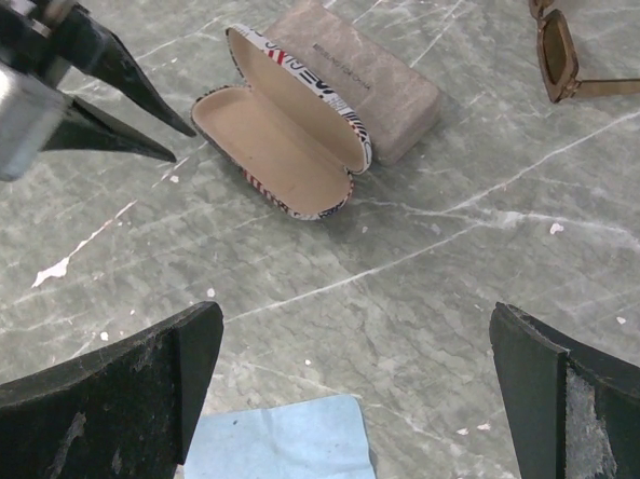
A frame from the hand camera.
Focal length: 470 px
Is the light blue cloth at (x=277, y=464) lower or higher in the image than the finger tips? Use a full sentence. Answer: The light blue cloth at (x=277, y=464) is lower in the image.
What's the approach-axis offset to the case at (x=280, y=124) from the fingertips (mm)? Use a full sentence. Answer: Looking down the gripper's axis, the fingertips are behind the case at (x=280, y=124) by 257 mm.
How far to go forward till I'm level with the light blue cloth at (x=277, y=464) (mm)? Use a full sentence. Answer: The approach depth from the fingertips to the light blue cloth at (x=277, y=464) is about 16 mm.
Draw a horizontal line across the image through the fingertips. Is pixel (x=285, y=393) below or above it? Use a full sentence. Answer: Pixel (x=285, y=393) appears below the fingertips in the image.
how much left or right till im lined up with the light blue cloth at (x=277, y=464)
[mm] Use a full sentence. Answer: The arm's lateral step to align the jaws with the light blue cloth at (x=277, y=464) is 61 mm to the left.
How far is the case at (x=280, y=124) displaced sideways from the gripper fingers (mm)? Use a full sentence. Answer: The lateral move that lines the hand up with the case at (x=280, y=124) is 74 mm to the left.
